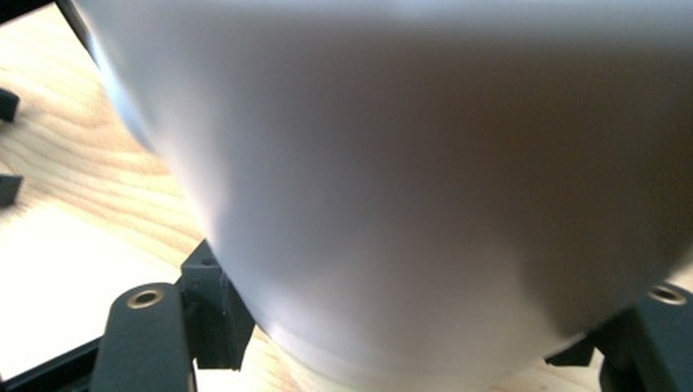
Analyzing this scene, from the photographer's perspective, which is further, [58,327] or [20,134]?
[20,134]

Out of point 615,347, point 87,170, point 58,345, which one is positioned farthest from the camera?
point 87,170

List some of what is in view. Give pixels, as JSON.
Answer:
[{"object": "cup", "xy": [425, 178]}]

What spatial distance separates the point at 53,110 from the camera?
26.9 cm

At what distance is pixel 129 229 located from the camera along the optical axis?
7.97 inches

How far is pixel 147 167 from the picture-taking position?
232 mm

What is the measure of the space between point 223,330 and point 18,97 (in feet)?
0.966

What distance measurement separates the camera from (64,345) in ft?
0.539

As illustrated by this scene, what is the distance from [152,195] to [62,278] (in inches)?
2.45

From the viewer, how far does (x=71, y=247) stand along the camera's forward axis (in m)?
0.196

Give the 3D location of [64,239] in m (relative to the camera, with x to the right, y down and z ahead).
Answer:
(-0.159, 0.025, 0.199)

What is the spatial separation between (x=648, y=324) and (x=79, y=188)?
10.76 inches

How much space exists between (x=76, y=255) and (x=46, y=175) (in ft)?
0.244

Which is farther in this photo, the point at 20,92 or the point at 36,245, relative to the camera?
the point at 20,92

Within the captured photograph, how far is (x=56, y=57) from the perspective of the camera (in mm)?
314

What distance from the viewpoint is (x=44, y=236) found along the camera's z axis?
201mm

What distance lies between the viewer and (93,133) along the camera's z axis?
25.3cm

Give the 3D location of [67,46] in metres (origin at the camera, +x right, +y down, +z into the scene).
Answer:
(-0.258, -0.139, 0.327)
